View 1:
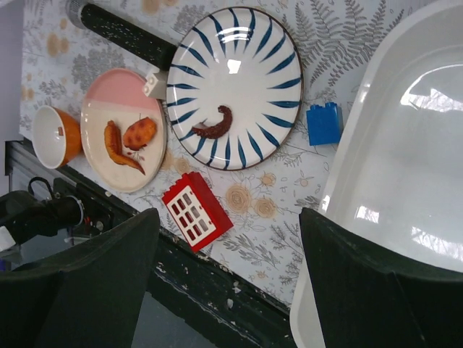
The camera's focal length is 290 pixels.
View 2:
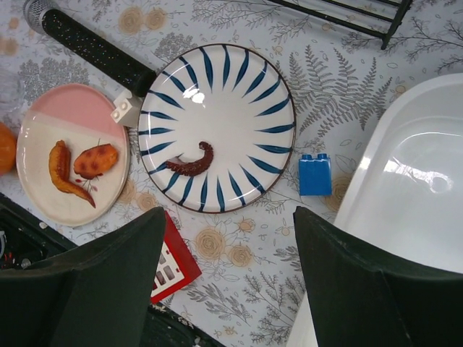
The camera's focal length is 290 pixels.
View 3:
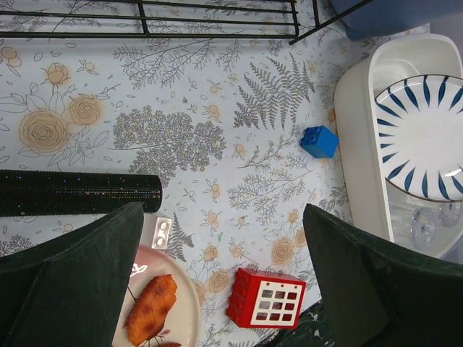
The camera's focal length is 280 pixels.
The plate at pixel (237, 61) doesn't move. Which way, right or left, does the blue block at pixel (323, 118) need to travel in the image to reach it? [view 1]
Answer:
left
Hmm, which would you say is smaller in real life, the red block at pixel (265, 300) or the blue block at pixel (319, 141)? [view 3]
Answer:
blue block
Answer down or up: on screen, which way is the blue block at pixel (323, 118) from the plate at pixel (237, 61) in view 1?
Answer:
down
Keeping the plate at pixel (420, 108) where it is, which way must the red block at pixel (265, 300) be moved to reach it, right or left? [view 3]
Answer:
right
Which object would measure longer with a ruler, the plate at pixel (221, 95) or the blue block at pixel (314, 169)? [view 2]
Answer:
plate
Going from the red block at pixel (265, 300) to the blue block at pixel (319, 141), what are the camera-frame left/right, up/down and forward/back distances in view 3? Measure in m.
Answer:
0.079 to the right; 0.203 up; 0.038 forward
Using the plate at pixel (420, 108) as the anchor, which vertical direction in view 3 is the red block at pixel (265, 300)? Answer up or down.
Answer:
down
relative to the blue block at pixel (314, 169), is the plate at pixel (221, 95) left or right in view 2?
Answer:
left
